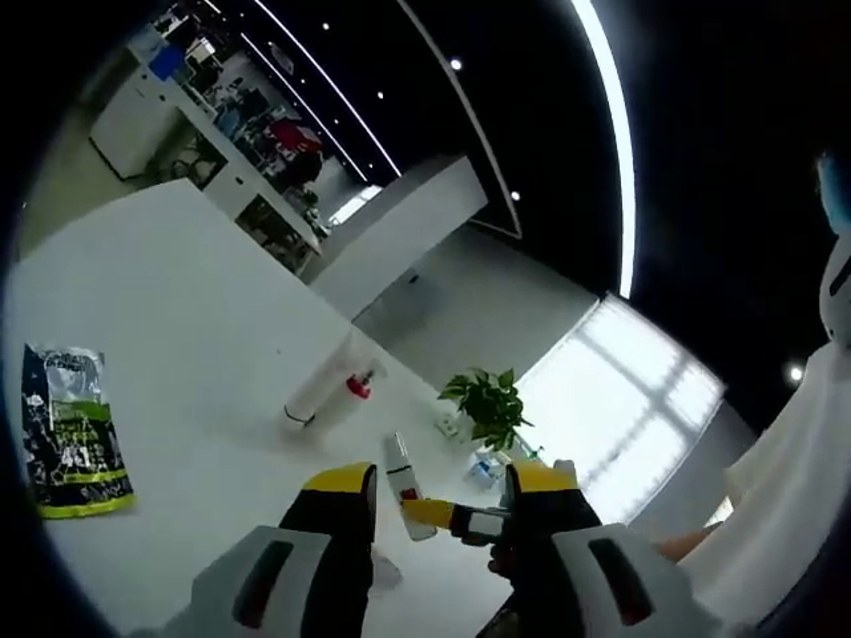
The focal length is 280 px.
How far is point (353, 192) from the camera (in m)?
5.021
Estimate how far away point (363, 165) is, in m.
4.825
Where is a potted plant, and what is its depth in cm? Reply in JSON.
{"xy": [486, 406], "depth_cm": 107.4}
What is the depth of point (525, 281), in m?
3.113
